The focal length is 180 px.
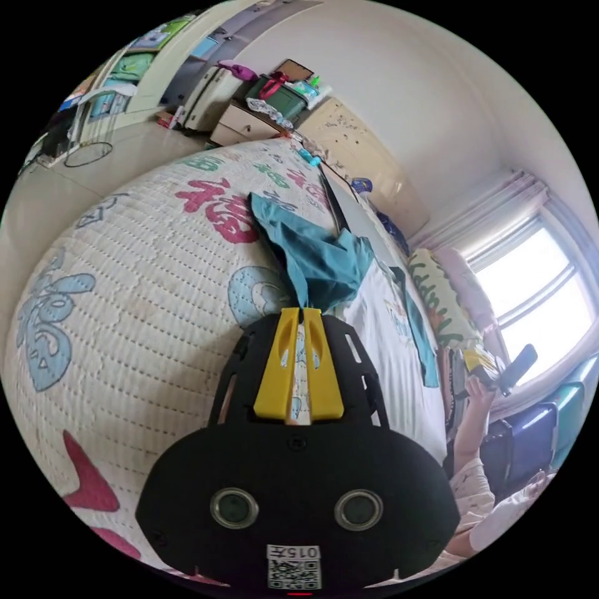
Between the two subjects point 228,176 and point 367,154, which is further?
point 367,154

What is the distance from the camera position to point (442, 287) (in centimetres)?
180.2

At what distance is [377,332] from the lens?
486 millimetres

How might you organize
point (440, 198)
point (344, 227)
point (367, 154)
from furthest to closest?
point (440, 198)
point (367, 154)
point (344, 227)

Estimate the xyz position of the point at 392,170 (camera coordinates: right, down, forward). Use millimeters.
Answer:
(1829, -2678, 2596)

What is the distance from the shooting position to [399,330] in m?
0.644

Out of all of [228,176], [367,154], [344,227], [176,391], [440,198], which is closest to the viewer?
[176,391]

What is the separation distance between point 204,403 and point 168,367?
6.0cm

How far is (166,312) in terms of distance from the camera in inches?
7.28

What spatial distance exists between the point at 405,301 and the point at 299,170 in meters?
1.070

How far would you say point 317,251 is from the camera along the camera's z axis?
0.454 metres

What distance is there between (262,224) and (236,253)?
0.109 meters

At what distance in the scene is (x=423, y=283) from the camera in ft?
6.656

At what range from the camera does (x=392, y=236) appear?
9.614 feet

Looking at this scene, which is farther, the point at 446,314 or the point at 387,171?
the point at 387,171

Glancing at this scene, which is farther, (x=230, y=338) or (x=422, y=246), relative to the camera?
(x=422, y=246)

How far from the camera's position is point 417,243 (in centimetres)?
335.6

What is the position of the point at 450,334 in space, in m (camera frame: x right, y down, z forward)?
(1.663, 0.325, 1.519)

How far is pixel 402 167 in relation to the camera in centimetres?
251.9

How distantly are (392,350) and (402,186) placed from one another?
396.0 cm

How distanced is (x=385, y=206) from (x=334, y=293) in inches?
152.94

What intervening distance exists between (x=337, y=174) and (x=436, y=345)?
2.627 m

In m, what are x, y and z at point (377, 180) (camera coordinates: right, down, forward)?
(1.525, -2.483, 2.767)
